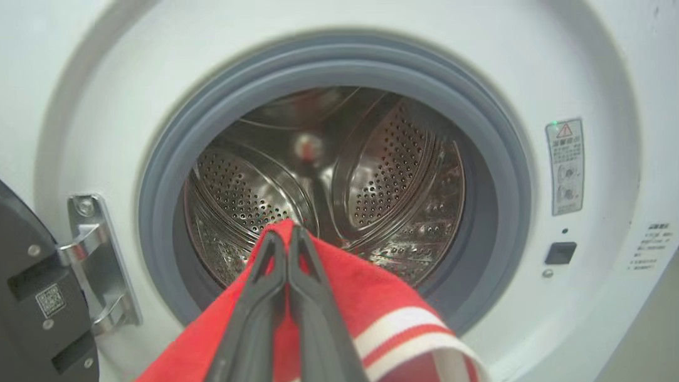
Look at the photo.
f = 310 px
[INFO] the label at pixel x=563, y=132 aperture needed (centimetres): 2.6
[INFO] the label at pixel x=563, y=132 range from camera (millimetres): 223
